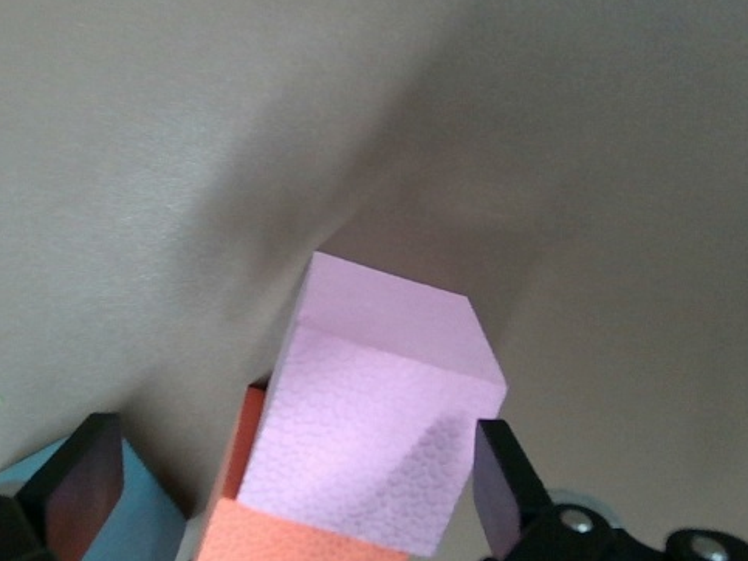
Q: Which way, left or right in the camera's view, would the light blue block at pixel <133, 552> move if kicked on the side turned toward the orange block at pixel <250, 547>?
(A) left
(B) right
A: A
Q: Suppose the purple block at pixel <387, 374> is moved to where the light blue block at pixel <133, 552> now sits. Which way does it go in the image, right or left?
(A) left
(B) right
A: A
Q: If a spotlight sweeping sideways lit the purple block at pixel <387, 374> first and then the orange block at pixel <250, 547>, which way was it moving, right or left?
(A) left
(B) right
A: A
